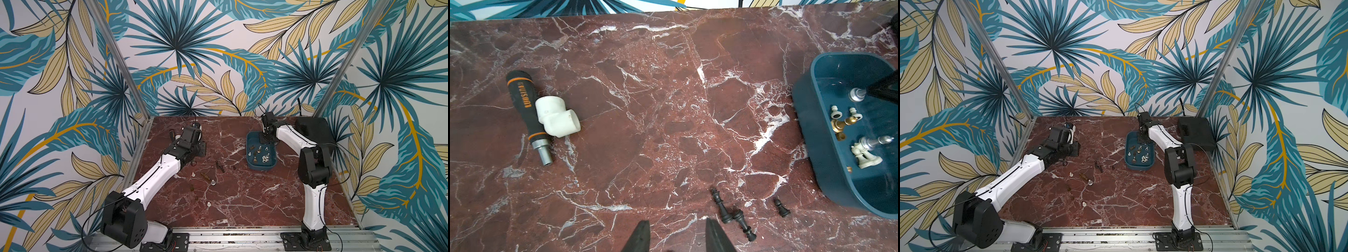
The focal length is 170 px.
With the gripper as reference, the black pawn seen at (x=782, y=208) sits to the right.
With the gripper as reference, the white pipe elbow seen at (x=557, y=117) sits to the left.
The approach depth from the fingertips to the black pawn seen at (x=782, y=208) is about 12.1 cm.
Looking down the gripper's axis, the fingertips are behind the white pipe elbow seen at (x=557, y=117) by 17.1 cm.
